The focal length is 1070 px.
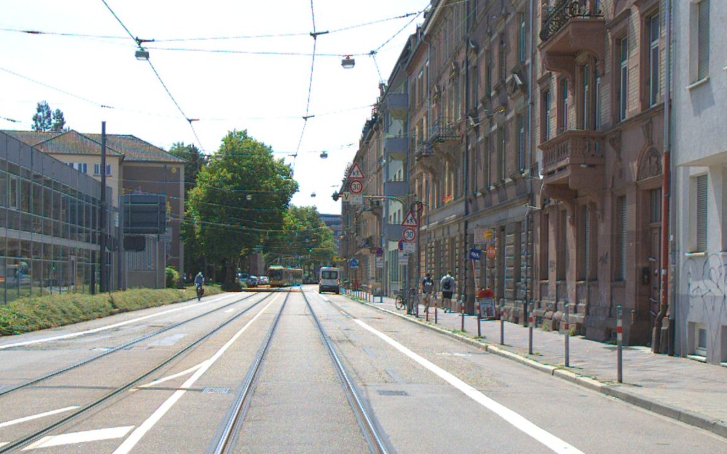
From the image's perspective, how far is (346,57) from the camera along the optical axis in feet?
124

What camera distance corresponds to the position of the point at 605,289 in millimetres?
26148

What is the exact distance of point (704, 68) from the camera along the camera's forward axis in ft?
61.3

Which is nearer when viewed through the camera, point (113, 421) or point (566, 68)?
point (113, 421)

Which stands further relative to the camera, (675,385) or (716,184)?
(716,184)

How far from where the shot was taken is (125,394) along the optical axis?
1369 centimetres

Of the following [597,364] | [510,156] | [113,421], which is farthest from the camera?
[510,156]

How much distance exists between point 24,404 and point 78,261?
49.6 meters

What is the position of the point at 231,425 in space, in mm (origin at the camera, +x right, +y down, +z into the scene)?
(-1372, 1968, 10956)

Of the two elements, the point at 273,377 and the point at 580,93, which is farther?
the point at 580,93

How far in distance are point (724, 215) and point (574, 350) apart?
4707mm

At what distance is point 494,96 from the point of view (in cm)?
4097

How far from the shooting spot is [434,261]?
57.4 metres

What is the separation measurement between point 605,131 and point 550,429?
15.7 metres

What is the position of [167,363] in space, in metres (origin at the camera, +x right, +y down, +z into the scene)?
(-3.50, 2.32, 18.91)

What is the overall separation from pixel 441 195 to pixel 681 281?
34.7 m

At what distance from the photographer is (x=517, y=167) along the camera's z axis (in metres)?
36.8

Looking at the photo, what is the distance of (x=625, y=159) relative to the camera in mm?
24619

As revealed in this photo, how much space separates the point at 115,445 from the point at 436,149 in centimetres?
4268

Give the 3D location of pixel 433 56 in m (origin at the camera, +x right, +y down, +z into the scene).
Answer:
(3.91, -9.03, 59.68)

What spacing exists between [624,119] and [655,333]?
18.6 feet

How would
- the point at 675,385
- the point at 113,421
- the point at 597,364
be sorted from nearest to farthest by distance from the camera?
the point at 113,421
the point at 675,385
the point at 597,364

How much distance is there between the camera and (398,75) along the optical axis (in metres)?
74.1
